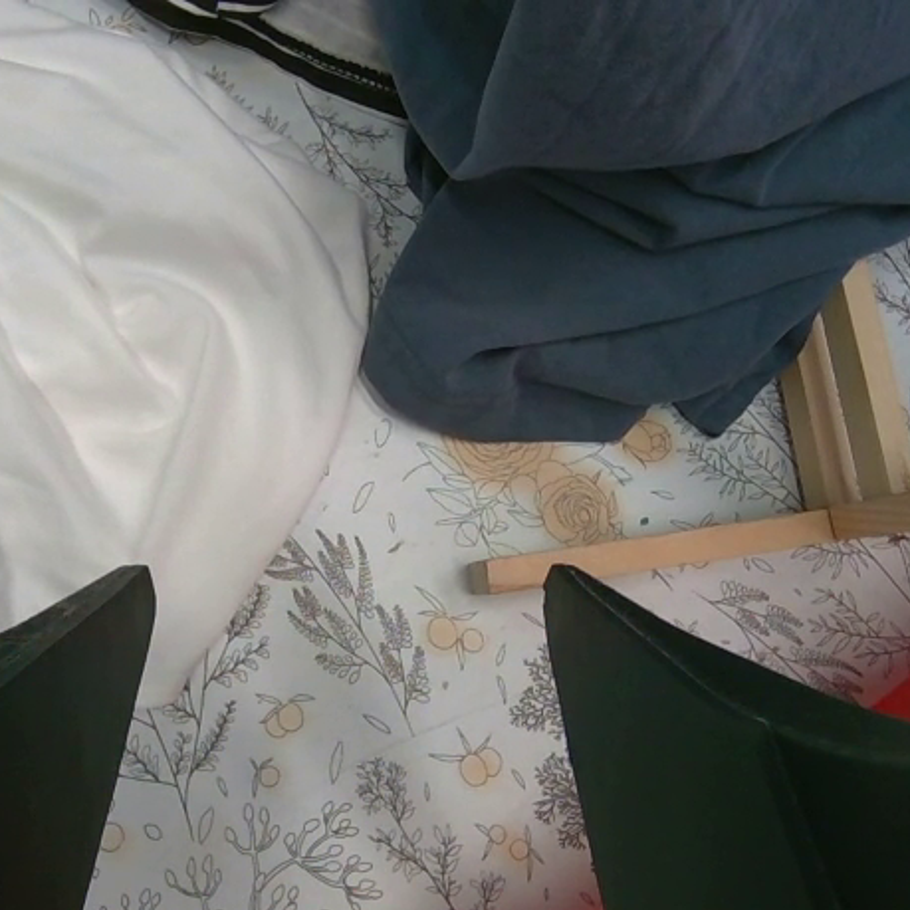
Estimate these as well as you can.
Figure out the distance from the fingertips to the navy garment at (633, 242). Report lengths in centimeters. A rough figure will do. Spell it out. Eighteen centimetres.
